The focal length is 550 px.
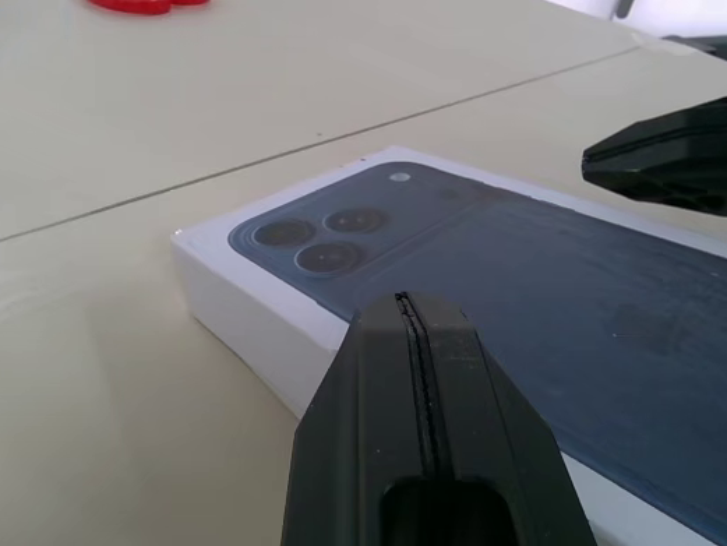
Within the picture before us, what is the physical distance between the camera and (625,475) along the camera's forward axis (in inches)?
3.52

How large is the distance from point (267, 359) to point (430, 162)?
3.86 inches

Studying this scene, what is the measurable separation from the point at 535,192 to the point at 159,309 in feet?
0.418

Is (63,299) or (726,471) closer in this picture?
(726,471)

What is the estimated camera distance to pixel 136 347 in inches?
6.44

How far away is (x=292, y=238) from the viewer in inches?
5.92

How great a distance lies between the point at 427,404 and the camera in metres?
0.065

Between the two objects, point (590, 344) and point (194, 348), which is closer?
point (590, 344)

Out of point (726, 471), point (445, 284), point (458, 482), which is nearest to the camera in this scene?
point (458, 482)

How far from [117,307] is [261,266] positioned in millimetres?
65

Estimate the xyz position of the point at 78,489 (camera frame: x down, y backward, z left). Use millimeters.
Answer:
(50, -127, 66)

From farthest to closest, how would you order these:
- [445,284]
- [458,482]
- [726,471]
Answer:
[445,284]
[726,471]
[458,482]

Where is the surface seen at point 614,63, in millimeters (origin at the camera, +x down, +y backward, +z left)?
(-183, -477, -219)

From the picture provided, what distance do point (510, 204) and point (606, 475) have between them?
0.330 ft

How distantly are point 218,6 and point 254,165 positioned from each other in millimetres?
263

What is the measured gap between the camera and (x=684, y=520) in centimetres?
8.3

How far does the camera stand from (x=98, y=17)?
0.385m

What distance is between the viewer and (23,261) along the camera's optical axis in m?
0.186

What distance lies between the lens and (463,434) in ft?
0.204

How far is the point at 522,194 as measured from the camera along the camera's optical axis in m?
0.179

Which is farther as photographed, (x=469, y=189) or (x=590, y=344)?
(x=469, y=189)

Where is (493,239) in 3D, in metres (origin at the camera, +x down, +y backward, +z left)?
(-0.010, -0.156, -0.037)

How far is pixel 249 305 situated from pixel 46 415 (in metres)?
0.063
